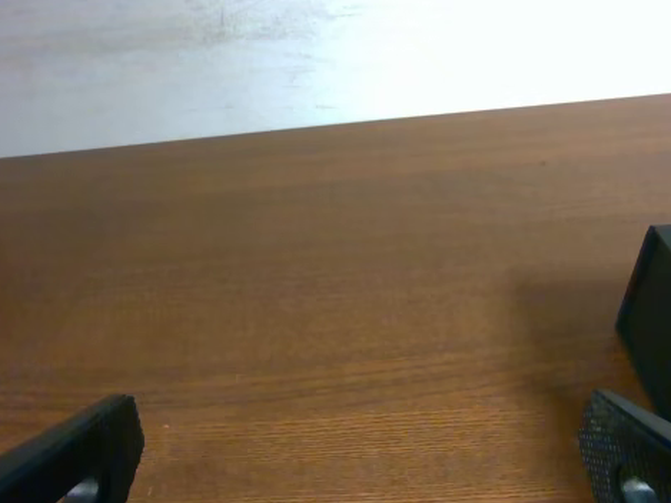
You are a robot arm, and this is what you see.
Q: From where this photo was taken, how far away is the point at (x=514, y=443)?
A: 24.2 centimeters
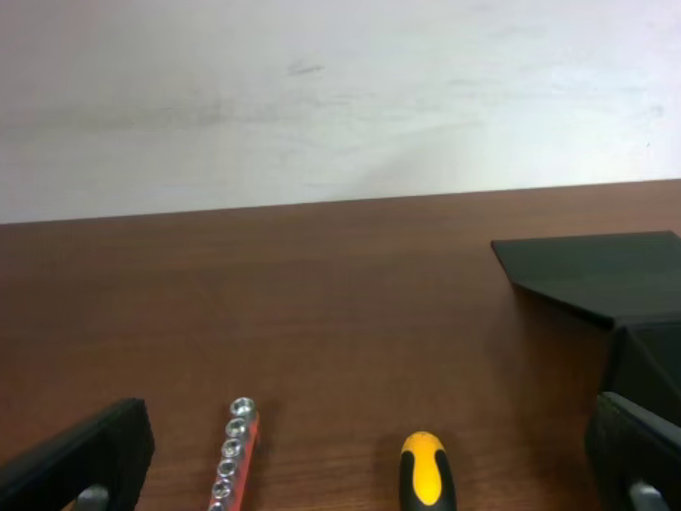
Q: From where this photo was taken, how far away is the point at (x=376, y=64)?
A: 53.1 centimeters
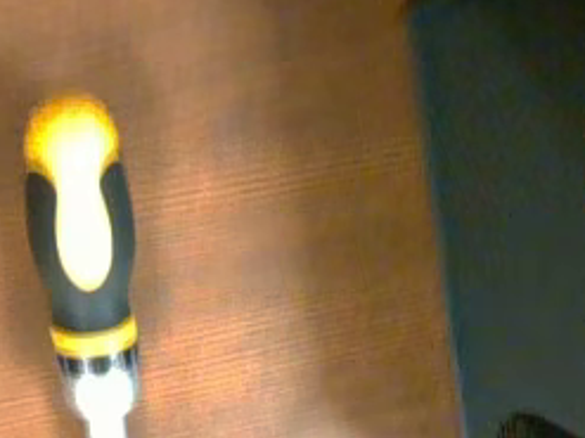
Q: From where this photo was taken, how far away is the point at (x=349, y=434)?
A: 25.9 centimeters
